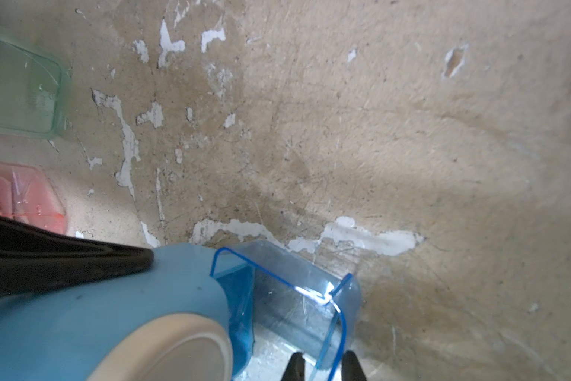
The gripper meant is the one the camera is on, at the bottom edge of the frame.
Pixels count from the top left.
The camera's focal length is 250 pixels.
Along the direction of approach, how far does the green tray at [22, 88] lie ahead of the tips, in mm?
Answer: Approximately 143 mm.
If I want the fingers aimed exactly at the green tray at [22, 88], how do I shift them without going forward, in mm?
Answer: Go 222 mm to the left and 88 mm up.
